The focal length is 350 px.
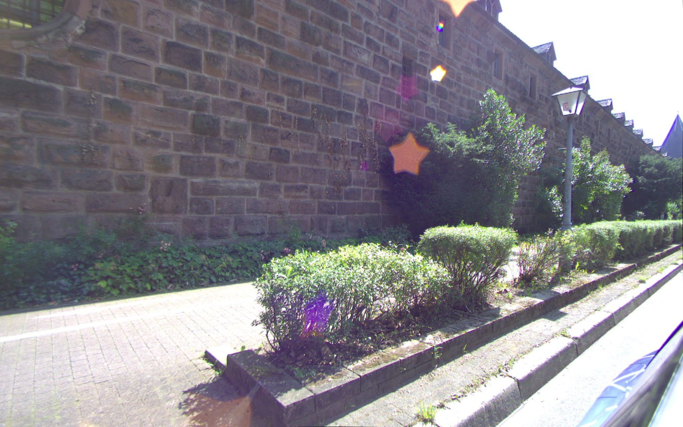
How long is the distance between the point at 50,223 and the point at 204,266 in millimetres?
2391

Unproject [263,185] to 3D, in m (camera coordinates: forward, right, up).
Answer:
(7.99, -1.66, 0.52)

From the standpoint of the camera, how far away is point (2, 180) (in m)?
5.14

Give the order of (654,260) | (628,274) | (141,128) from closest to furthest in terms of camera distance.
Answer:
(141,128)
(628,274)
(654,260)

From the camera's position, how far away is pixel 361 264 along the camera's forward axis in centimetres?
774

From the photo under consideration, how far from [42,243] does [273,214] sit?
436 cm

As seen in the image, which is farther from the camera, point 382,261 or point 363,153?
point 363,153

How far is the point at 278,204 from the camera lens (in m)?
8.22

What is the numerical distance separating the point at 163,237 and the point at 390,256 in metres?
4.92

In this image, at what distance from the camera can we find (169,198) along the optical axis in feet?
21.7

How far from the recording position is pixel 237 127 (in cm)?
744

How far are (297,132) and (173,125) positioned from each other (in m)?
2.85

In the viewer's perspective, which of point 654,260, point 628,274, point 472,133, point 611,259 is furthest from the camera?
point 472,133

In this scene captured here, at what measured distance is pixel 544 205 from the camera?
16003 mm

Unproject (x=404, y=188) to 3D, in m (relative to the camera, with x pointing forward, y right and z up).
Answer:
(10.25, 1.95, 0.58)

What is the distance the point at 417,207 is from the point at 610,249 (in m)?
5.14

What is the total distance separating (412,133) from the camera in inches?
380

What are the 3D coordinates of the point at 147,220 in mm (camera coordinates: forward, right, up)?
(6456, -3460, -195)

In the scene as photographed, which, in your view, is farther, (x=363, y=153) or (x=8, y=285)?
(x=363, y=153)

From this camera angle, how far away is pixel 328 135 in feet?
30.0

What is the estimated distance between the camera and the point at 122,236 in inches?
243

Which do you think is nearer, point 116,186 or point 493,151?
point 116,186

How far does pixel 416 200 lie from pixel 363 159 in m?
1.91
